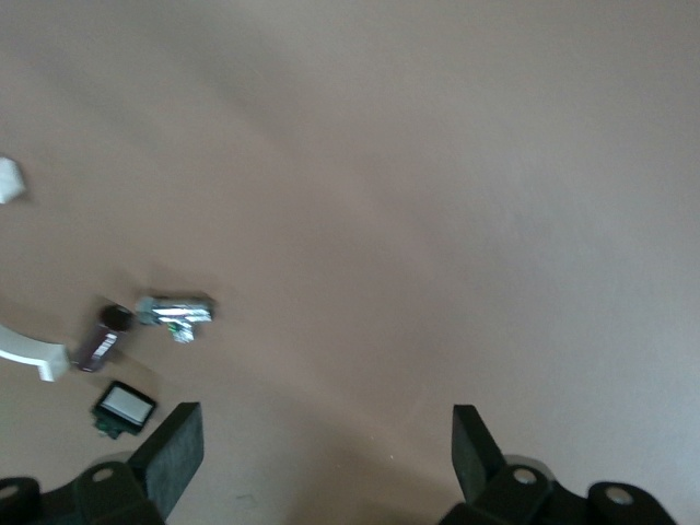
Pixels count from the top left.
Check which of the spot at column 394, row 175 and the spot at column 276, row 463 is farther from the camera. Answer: The spot at column 276, row 463.
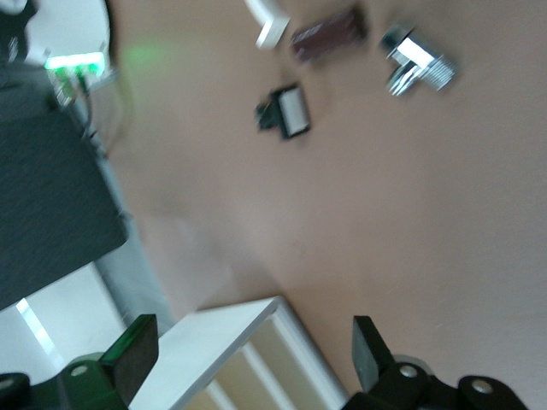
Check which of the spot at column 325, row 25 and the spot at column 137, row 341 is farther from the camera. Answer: The spot at column 325, row 25.
